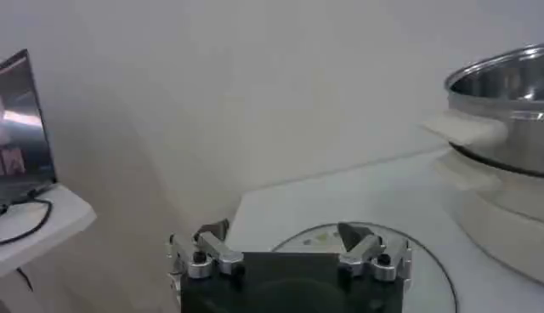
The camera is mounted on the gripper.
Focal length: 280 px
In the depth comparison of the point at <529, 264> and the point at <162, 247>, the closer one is the point at <529, 264>.
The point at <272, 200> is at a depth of 678 mm.
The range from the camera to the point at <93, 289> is 1019 mm.
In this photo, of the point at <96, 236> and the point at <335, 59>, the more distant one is the point at <96, 236>.
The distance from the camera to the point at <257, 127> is 696 mm.
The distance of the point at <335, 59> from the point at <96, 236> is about 906 mm.
